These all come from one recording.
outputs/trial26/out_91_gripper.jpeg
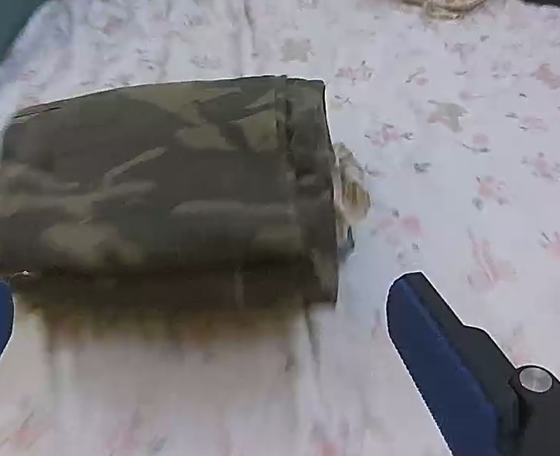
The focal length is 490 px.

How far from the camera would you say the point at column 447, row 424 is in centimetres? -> 8.6
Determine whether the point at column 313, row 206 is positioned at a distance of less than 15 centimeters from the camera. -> No
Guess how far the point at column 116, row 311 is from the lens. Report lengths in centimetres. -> 36.4
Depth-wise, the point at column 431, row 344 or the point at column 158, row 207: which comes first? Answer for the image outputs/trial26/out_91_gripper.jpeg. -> point at column 431, row 344
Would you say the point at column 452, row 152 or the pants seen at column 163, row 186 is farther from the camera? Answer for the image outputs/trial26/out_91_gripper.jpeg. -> point at column 452, row 152
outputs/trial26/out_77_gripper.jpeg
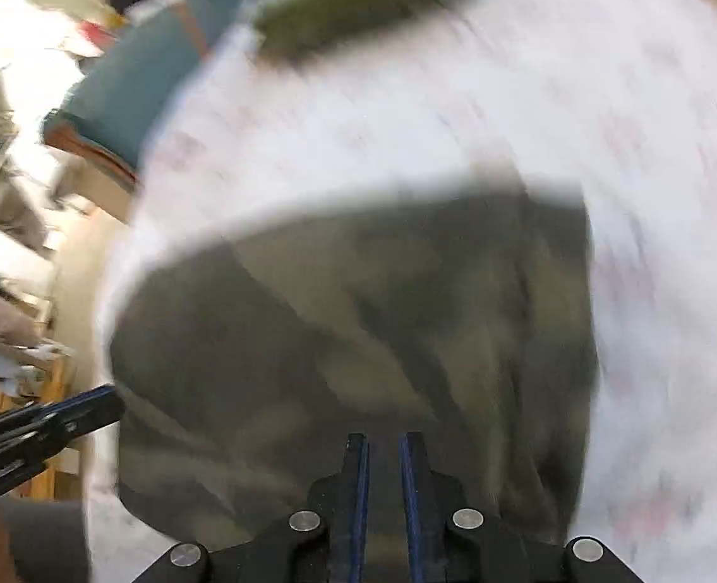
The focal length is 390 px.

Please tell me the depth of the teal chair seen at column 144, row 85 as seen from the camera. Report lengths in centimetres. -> 52.5
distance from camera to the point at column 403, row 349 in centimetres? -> 20.2
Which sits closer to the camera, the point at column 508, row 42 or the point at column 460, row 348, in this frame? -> point at column 460, row 348
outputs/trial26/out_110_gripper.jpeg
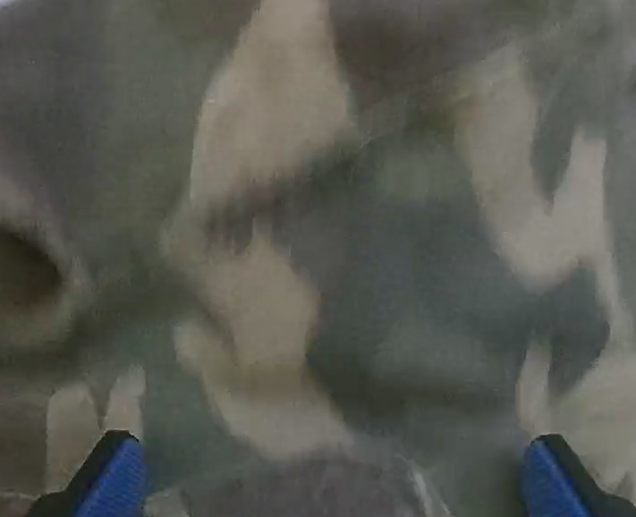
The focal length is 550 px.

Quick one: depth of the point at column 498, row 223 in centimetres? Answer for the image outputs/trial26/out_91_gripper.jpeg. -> 39.7
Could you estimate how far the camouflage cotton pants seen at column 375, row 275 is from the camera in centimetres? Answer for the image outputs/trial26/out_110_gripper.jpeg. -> 11.9
